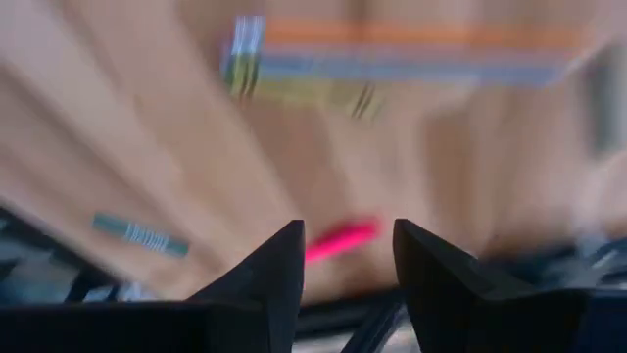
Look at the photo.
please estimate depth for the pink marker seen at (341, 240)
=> 0.280 m
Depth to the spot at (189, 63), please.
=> 0.156 m
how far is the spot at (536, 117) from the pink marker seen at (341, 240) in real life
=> 0.170 m
